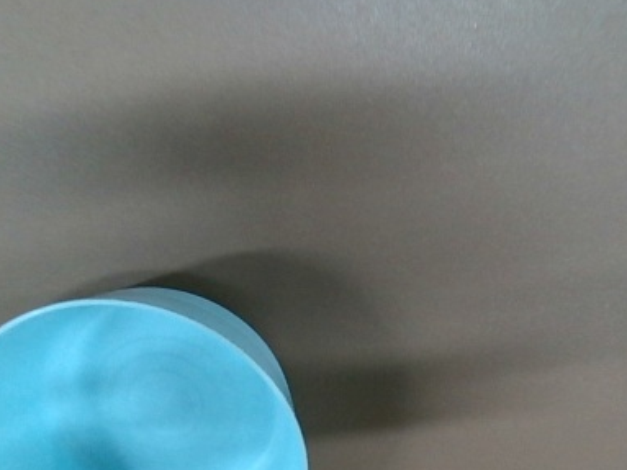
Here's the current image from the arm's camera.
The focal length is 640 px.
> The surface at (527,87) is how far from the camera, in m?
0.214 m
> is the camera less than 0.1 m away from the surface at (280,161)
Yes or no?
No
